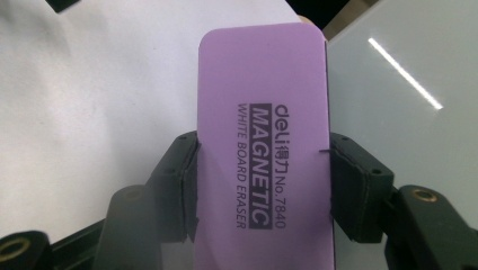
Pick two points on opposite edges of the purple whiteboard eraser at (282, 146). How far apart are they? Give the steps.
Physical size ≈ 4.1 cm
Edges: (201, 146), (328, 146)
Size in the image = 328 − 201 = 127 px
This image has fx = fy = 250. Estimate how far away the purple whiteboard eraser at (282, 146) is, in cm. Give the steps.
Depth = focal length × physical size ÷ size in the image = 250 × 4.1 ÷ 127 = 8.1 cm
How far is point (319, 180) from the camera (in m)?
0.076
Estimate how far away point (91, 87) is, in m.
0.167
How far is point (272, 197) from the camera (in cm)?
7.7
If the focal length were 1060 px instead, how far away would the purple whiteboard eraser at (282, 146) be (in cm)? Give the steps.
Depth = focal length × physical size ÷ size in the image = 1060 × 4.1 ÷ 127 = 34.2 cm
